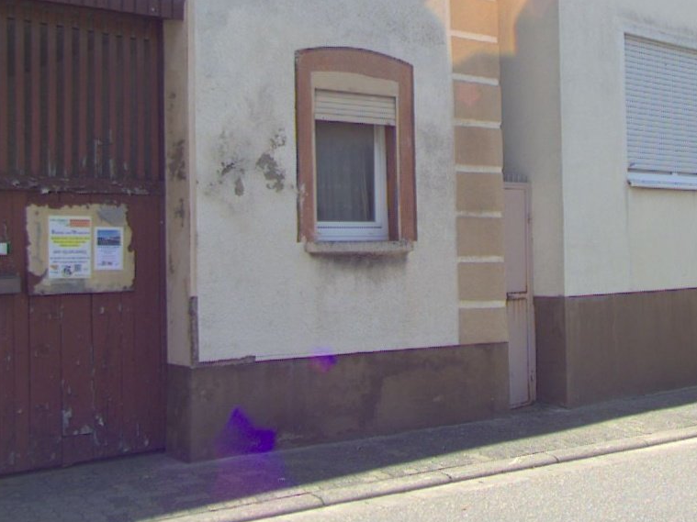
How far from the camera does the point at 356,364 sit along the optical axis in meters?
7.32

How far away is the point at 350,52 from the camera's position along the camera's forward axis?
285 inches

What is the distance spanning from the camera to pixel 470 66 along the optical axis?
7946mm

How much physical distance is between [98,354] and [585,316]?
4619mm

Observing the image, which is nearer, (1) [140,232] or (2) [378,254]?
(1) [140,232]

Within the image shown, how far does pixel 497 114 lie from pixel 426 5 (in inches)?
59.6

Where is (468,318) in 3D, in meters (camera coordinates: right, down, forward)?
(1.06, 0.48, 7.90)

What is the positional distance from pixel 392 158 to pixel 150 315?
2318 mm

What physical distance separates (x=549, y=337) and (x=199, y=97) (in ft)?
13.1

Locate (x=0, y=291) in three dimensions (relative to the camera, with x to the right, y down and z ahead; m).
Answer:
(-2.33, 0.19, 6.23)

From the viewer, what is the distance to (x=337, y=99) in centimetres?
727

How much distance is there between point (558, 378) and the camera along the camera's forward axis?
8544 millimetres

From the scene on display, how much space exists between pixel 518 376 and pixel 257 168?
10.9 ft

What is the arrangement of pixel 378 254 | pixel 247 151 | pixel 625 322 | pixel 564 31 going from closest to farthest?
1. pixel 247 151
2. pixel 378 254
3. pixel 564 31
4. pixel 625 322

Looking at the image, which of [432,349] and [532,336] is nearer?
[432,349]

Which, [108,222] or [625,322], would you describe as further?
[625,322]

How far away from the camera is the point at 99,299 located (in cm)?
666

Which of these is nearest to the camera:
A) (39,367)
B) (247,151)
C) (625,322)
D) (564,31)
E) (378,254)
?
(39,367)

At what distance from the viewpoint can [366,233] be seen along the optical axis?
755 centimetres

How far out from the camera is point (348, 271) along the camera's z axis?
729 cm

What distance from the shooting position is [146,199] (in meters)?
6.73

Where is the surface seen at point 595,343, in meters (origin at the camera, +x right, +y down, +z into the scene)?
(2.44, 0.78, 8.84)

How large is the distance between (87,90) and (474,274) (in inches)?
140
